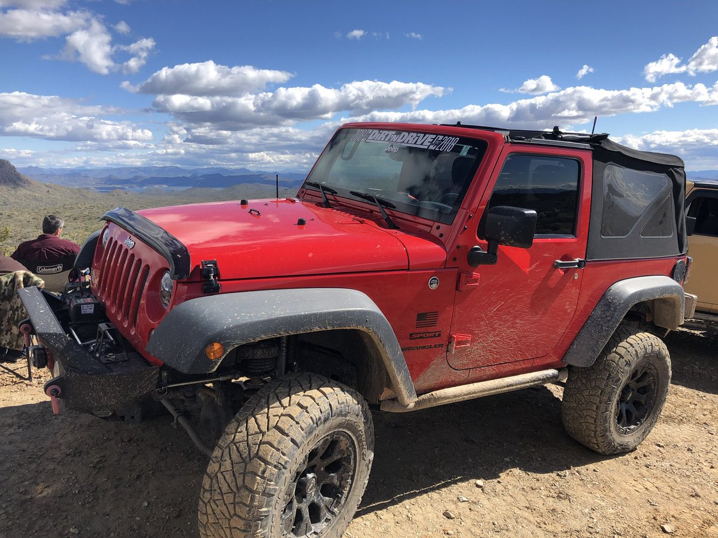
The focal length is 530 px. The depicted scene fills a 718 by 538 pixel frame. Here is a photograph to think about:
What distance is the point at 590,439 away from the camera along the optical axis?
388 centimetres

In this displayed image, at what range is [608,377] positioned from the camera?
147 inches

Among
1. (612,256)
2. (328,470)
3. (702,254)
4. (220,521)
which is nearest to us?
(220,521)

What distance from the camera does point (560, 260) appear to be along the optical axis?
11.0 ft

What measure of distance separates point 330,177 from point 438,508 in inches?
93.4

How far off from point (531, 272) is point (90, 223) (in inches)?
924

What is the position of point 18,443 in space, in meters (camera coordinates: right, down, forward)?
(-2.29, 1.18, 3.57)

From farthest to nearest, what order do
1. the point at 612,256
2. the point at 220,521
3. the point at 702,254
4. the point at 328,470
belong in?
the point at 702,254
the point at 612,256
the point at 328,470
the point at 220,521

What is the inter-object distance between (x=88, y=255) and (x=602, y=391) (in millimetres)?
3723

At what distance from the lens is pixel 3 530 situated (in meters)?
2.76

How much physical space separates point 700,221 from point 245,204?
20.1ft

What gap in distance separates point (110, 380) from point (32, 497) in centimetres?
135

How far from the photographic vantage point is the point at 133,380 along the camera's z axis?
7.76ft

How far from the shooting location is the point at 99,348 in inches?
99.8

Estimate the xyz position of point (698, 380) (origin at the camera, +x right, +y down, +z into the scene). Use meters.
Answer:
(3.77, 1.24, 5.89)

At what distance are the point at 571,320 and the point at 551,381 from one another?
1.45ft

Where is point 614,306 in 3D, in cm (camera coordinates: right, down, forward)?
(173, 25, 360)

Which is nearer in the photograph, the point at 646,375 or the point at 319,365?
the point at 319,365

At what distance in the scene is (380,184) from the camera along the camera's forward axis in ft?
11.5

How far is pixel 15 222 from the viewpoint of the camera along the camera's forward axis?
76.6 feet

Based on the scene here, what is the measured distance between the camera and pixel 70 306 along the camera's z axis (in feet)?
10.1

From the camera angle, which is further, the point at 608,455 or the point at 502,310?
the point at 608,455

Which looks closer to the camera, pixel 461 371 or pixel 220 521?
pixel 220 521
